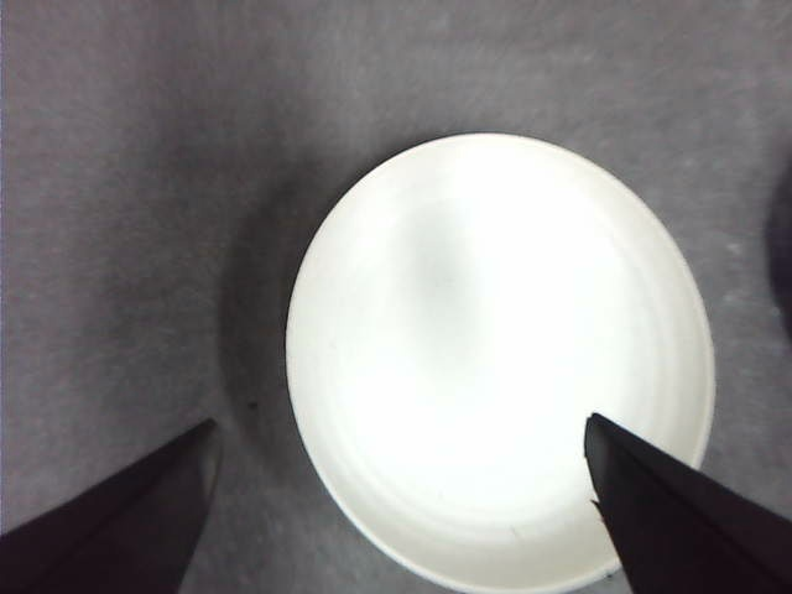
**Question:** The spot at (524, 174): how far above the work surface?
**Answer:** 1.6 cm

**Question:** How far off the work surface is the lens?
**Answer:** 25.7 cm

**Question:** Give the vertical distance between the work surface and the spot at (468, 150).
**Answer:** 2.2 cm

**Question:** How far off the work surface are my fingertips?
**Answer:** 13.4 cm

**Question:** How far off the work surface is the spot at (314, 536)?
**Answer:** 0.0 cm

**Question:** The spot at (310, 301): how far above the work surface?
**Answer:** 1.9 cm

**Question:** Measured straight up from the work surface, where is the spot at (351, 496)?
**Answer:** 2.0 cm

